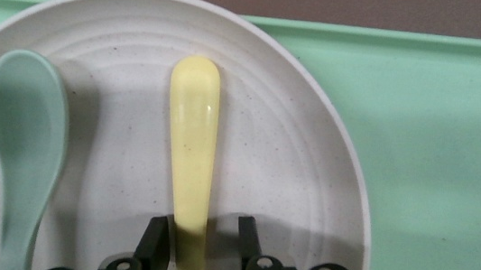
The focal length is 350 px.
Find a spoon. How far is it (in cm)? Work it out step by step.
Location: (26, 100)
Endpoints: (24, 50), (33, 251)
Size in the image = sqrt((33 - 24)^2 + (251 - 50)^2) = 201 px
True size: about 8.5 cm
Depth = focal length * true size / size in the image = 350 * 8.5 / 201 = 14.8 cm
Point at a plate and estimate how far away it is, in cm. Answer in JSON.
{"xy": [287, 166], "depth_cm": 15.9}
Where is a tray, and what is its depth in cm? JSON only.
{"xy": [423, 102], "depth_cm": 16.2}
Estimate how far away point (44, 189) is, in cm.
14.9
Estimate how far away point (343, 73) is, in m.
0.163
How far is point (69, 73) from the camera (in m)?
0.163
